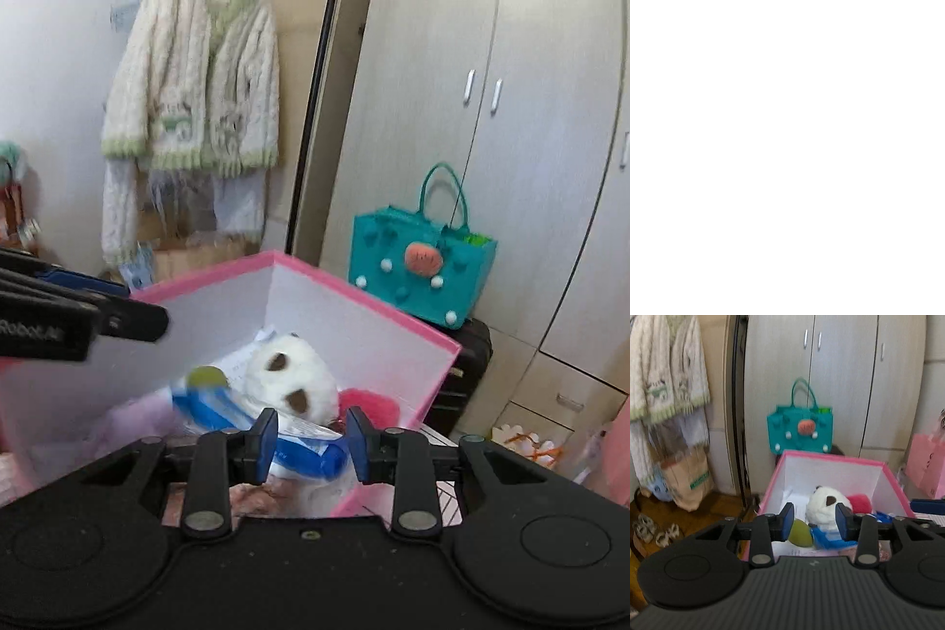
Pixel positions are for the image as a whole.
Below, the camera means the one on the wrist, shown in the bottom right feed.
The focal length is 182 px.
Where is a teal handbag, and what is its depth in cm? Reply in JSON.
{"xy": [800, 431], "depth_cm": 79.7}
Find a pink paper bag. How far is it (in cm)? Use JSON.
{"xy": [930, 465], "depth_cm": 77.9}
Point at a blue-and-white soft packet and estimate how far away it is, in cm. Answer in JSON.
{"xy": [829, 536], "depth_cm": 24.3}
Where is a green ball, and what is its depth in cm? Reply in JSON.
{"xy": [800, 533], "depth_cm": 27.6}
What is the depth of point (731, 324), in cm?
78.6
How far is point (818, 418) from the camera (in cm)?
80.0
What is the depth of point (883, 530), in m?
0.09
